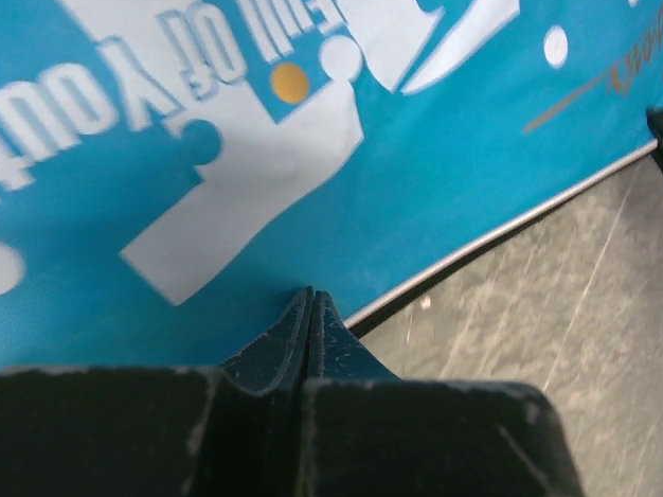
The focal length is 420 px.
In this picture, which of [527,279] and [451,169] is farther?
[527,279]

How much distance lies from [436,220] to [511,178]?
0.048 metres

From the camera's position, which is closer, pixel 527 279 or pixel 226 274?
pixel 226 274

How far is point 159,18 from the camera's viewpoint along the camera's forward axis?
122mm

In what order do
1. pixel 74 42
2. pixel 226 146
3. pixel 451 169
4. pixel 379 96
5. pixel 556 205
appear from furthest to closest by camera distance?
pixel 556 205, pixel 451 169, pixel 379 96, pixel 226 146, pixel 74 42

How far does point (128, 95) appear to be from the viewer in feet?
0.404

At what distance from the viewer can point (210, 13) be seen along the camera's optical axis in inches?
4.96

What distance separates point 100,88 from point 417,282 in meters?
0.140

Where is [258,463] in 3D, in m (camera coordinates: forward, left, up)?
(0.056, 0.010, -0.029)

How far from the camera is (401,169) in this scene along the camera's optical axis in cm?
17.1

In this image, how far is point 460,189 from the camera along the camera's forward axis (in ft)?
0.611

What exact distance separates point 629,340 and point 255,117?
0.354 metres

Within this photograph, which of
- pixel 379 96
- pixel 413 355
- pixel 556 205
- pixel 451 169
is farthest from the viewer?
pixel 556 205

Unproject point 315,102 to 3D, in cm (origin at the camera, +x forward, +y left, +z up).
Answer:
(14.8, 0.6, 5.2)

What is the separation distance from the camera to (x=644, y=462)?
1.318 ft

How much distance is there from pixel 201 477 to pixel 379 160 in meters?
0.146

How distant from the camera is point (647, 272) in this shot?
0.331 m

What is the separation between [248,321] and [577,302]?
0.777ft

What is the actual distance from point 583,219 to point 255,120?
9.03 inches

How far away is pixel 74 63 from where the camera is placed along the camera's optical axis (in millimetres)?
116

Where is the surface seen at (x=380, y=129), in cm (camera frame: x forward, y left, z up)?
(16.3, -1.9, 4.7)

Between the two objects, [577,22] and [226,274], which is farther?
[577,22]

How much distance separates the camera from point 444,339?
0.217 metres
